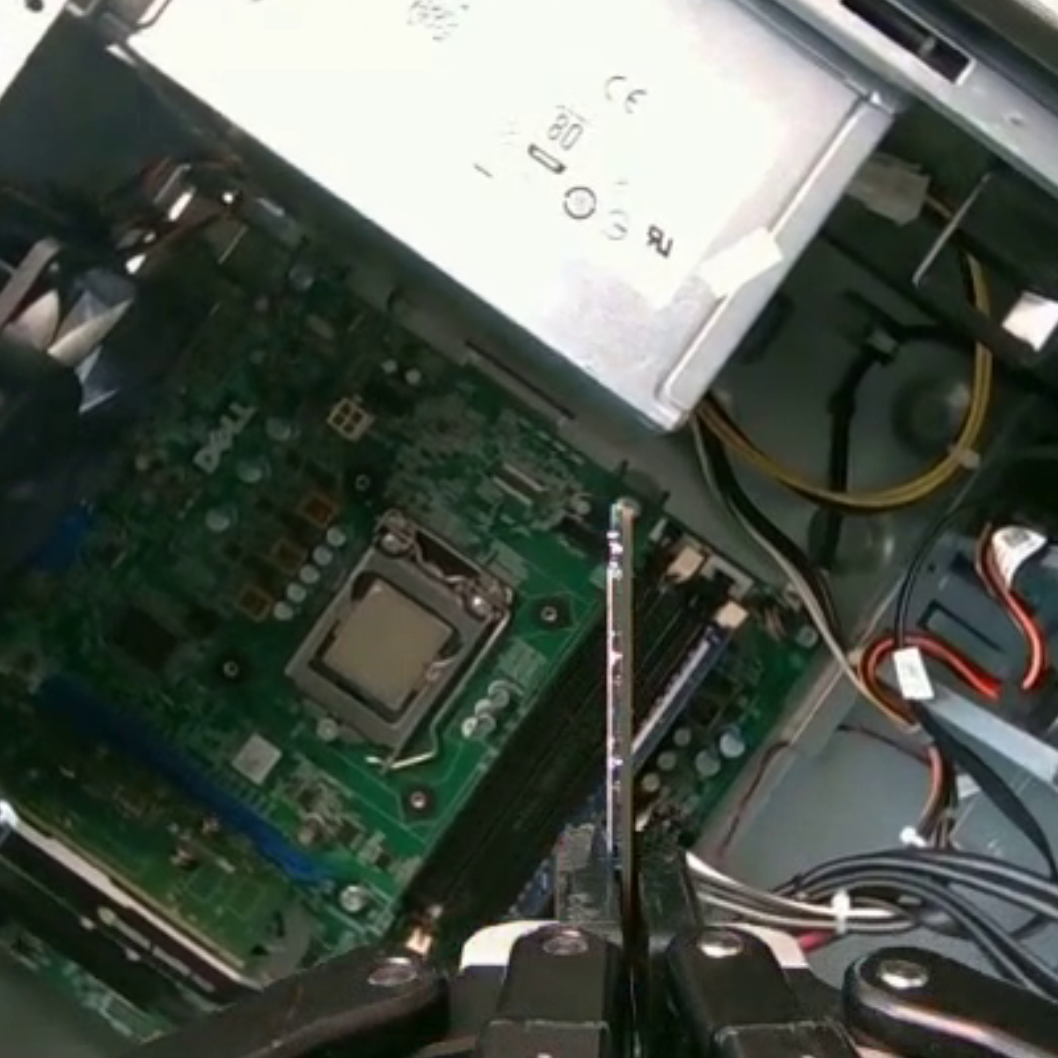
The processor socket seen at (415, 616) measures 4.9 cm across.
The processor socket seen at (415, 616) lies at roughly 33.8 cm from the camera.
